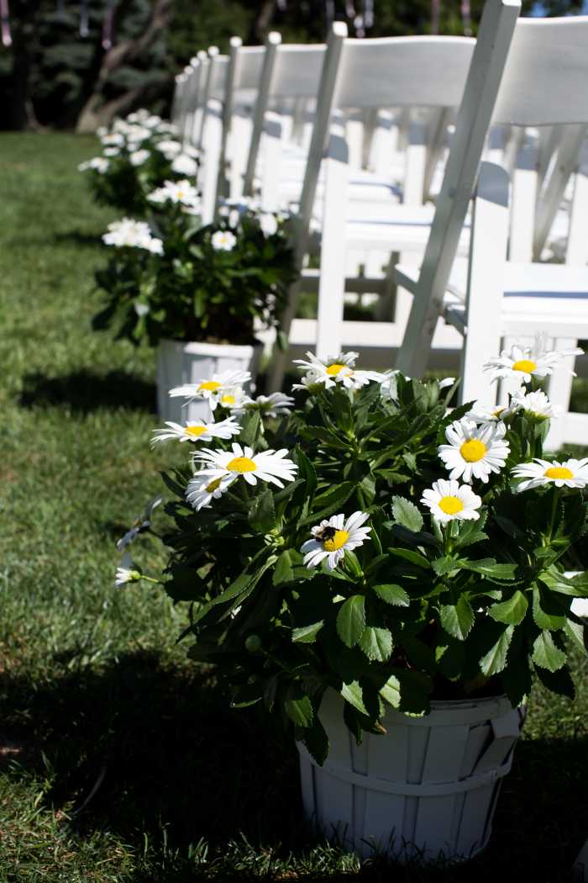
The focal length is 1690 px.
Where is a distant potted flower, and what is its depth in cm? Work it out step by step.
Position in the image: (198, 294)
Edges: (181, 420), (195, 188)
Size in the image = √((195 - 181)² + (420 - 188)²) = 232 px
Actual size ≈ 43.2 cm
Depth = focal length · actual size / size in the image = 1690 · 43.2 / 232 = 314.7 cm
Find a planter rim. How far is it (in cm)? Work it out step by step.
Position in the image: (212, 348)
Edges: (161, 343), (261, 346)
Size in the image = √((261 - 161)² + (346 - 343)²) = 100 px
Actual size ≈ 18.4 cm
Depth = focal length · actual size / size in the image = 1690 · 18.4 / 100 = 311.0 cm
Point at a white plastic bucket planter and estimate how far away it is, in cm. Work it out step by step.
Position in the image: (413, 779)
Edges: (304, 805), (511, 757)
Size in the image = √((511 - 304)² + (805 - 757)²) = 212 px
Actual size ≈ 24.5 cm
Depth = focal length · actual size / size in the image = 1690 · 24.5 / 212 = 195.3 cm
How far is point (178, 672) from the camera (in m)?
2.301
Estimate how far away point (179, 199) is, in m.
3.293
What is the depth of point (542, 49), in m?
2.130
